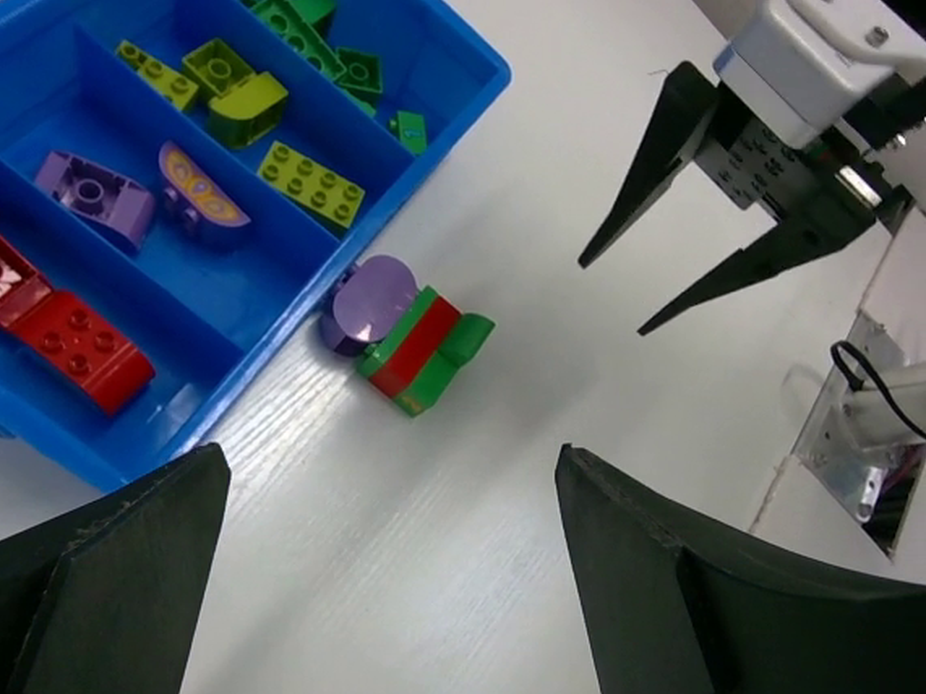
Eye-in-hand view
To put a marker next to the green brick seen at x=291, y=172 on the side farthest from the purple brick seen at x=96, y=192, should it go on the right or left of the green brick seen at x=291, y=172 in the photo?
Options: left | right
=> right
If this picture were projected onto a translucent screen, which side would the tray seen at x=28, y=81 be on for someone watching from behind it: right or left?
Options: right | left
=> right
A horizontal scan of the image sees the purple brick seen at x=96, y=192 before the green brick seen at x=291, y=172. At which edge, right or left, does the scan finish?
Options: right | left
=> right
